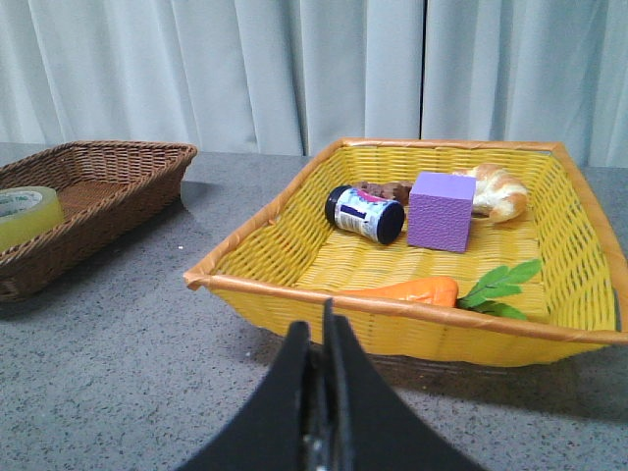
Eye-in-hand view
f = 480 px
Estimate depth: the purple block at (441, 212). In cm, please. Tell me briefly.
Around 47.5 cm.

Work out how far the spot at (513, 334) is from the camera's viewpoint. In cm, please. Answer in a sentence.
The camera is 28.0 cm from the spot at (513, 334).

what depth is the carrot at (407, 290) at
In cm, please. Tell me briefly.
Around 36.6 cm.

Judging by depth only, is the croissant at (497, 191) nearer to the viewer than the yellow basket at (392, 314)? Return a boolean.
False

